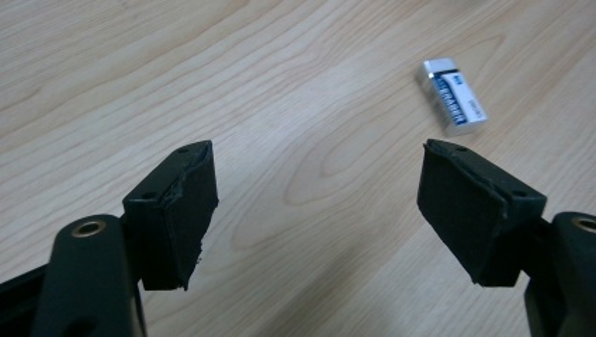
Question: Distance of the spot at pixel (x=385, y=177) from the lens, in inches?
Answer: 5.7 in

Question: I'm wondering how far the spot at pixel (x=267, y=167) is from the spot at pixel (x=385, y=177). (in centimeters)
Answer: 5.7 cm

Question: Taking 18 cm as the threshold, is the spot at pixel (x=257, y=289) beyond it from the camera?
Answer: no

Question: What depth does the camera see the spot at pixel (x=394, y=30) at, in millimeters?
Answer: 187 mm

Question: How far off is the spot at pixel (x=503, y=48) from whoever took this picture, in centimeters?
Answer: 18.6 cm

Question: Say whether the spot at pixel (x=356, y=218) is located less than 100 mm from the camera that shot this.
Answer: no

